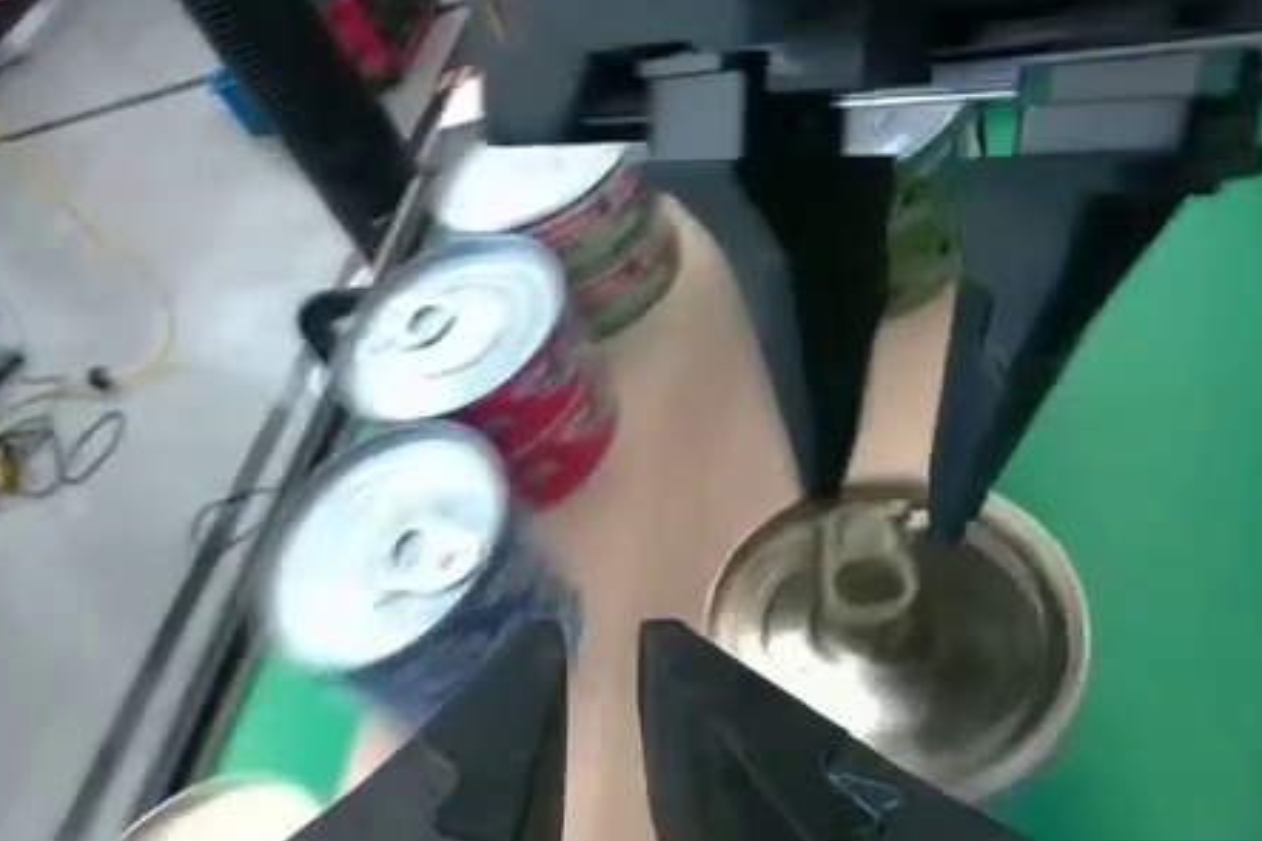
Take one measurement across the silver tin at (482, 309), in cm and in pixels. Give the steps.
Physical size ≈ 8.6 cm
Edges: (344, 389), (559, 266)
Size in the image = √((559 − 344)² + (389 − 266)²) = 248 px
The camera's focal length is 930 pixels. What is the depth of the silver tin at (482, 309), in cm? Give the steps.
Distance = focal length × physical size ÷ size in the image = 930 × 8.6 ÷ 248 = 32.2 cm
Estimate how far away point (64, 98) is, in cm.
397.4
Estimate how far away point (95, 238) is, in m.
3.09
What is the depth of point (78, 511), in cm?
226.5
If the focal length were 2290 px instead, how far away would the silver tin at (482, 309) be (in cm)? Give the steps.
Distance = focal length × physical size ÷ size in the image = 2290 × 8.6 ÷ 248 = 79.4 cm
